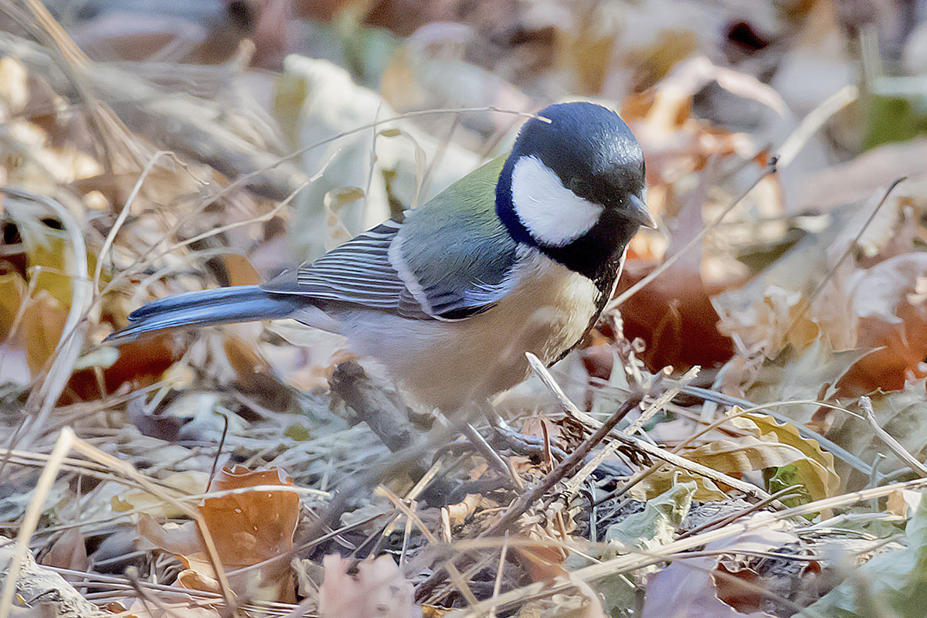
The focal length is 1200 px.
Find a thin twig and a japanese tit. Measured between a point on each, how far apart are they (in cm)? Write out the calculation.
Thin twig: pixel (690, 244), depth ≈ 29.2 cm
Japanese tit: pixel (468, 266), depth ≈ 28.0 cm
Offset across the image ≈ 5.4 cm
Depth offset = 29.2 - 28.0 = 1.2 cm
Total distance = √(offset across the image² + depth offset²) = √(5.4² + 1.2²) = 5.5 cm
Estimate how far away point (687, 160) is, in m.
0.37
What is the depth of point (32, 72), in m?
0.39
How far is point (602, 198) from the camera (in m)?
0.26
